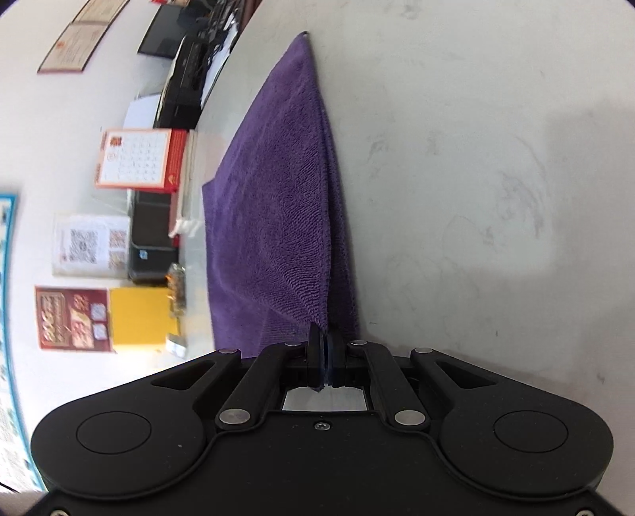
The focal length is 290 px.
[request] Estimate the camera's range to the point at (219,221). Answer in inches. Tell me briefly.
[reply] From the viewpoint of this photo, the point at (219,221) is 14.6 in away.
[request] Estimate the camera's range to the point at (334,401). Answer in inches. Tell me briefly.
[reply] From the viewpoint of this photo, the point at (334,401) is 6.0 in away.
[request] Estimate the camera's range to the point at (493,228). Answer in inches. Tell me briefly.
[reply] From the viewpoint of this photo, the point at (493,228) is 3.8 in away.
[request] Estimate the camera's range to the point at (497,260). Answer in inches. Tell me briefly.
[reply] From the viewpoint of this photo, the point at (497,260) is 3.7 in away.
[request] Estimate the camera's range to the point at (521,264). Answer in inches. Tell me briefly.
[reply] From the viewpoint of this photo, the point at (521,264) is 3.4 in away.
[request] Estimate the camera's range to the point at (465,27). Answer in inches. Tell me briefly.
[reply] From the viewpoint of this photo, the point at (465,27) is 3.7 in away.
